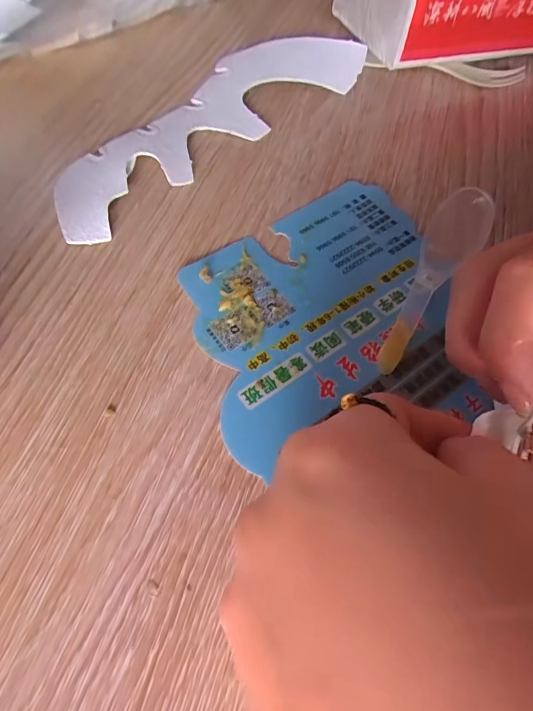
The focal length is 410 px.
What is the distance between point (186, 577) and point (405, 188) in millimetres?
207

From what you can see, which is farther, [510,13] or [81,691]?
[510,13]

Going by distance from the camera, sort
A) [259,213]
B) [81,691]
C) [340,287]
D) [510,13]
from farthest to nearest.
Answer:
[510,13] → [259,213] → [340,287] → [81,691]

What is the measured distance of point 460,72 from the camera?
0.262 m

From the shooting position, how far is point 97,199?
20.0 centimetres

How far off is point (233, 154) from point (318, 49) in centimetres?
10.6

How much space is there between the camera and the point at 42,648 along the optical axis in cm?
11.8

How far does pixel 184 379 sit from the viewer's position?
162 mm

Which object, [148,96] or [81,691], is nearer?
[81,691]

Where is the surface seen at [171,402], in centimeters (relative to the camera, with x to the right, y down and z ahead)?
(-3.6, 1.8, 15.7)

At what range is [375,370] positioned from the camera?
0.164 m

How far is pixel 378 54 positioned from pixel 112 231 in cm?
20.4

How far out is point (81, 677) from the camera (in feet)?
0.377

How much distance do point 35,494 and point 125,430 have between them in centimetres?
3.5

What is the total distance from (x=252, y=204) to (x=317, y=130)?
0.074m

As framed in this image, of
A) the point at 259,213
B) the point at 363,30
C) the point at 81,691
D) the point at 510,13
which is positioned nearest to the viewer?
the point at 81,691

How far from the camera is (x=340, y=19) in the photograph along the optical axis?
0.940ft

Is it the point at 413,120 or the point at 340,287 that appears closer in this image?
the point at 340,287

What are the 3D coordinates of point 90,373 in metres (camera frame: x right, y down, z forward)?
(-0.069, 0.007, 0.161)

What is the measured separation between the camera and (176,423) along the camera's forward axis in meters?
0.152

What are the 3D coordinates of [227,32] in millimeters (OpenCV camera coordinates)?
(-28, -237, 303)

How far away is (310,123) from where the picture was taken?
245 mm

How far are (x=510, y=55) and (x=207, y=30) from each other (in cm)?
20.6
